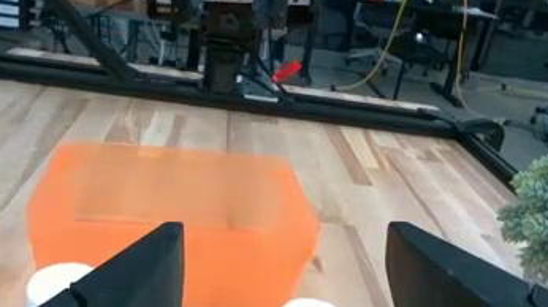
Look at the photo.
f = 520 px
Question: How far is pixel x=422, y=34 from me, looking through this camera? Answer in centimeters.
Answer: 384.6 cm

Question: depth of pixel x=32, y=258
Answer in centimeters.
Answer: 35.6 cm

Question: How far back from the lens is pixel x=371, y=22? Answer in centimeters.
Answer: 363.8 cm

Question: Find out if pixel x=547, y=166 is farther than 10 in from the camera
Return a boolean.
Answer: true

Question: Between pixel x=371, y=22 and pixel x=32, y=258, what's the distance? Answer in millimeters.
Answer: 3528 mm

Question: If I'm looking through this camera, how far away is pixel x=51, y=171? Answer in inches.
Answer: 13.7 in

